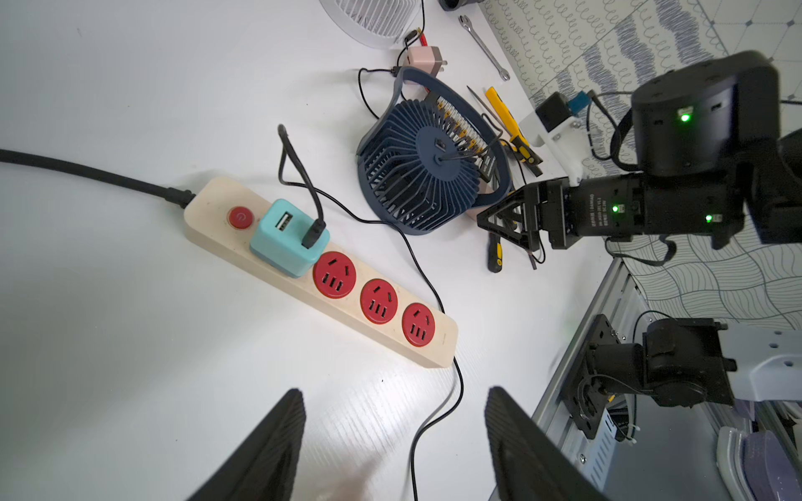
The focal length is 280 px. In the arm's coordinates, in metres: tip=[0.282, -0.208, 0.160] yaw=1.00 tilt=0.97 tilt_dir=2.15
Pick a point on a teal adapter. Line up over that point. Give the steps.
Teal adapter: at (285, 236)
Spot straight below the gripper: (295, 383)
Error right in the picture ≈ -0.032 m
Error up in the picture ≈ 0.080 m
Picture right, in the arm's axes = (cos(yaw), sin(yaw)) = (cos(1.00), sin(1.00)) = (0.540, 0.841)
Picture up, in the arm's axes = (-sin(yaw), cos(yaw)) = (-0.841, 0.540)
Move = error right × picture right + error up × picture up = -0.032 × (0.540, 0.841) + 0.080 × (-0.841, 0.540) = (-0.085, 0.016) m
Target = tip + move = (0.282, -0.208) + (-0.085, 0.016) = (0.197, -0.192) m
Length of the move = √((-0.085)² + 0.016²) = 0.086 m
Lined up before moving (within 0.02 m)? 0.086 ≥ 0.02, so no
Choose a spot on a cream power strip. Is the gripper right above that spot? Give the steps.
Cream power strip: at (438, 347)
Spot straight below the gripper: (295, 383)
Error right in the picture ≈ 0.122 m
Error up in the picture ≈ 0.026 m
Picture right, in the arm's axes = (cos(yaw), sin(yaw)) = (cos(1.00), sin(1.00)) = (0.540, 0.841)
Picture up, in the arm's axes = (-sin(yaw), cos(yaw)) = (-0.841, 0.540)
Move = error right × picture right + error up × picture up = 0.122 × (0.540, 0.841) + 0.026 × (-0.841, 0.540) = (0.044, 0.117) m
Target = tip + move = (0.282, -0.208) + (0.044, 0.117) = (0.326, -0.091) m
Length of the move = √(0.044² + 0.117²) = 0.125 m
Lined up (within 0.02 m)? 0.125 ≥ 0.02, so no
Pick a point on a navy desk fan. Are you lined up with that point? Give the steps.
Navy desk fan: at (416, 173)
Spot straight below the gripper: (295, 383)
Error right in the picture ≈ 0.080 m
Error up in the picture ≈ 0.175 m
Picture right, in the arm's axes = (cos(yaw), sin(yaw)) = (cos(1.00), sin(1.00)) = (0.540, 0.841)
Picture up, in the arm's axes = (-sin(yaw), cos(yaw)) = (-0.841, 0.540)
Move = error right × picture right + error up × picture up = 0.080 × (0.540, 0.841) + 0.175 × (-0.841, 0.540) = (-0.104, 0.162) m
Target = tip + move = (0.282, -0.208) + (-0.104, 0.162) = (0.178, -0.046) m
Length of the move = √((-0.104)² + 0.162²) = 0.193 m
Lined up (within 0.02 m)? 0.193 ≥ 0.02, so no
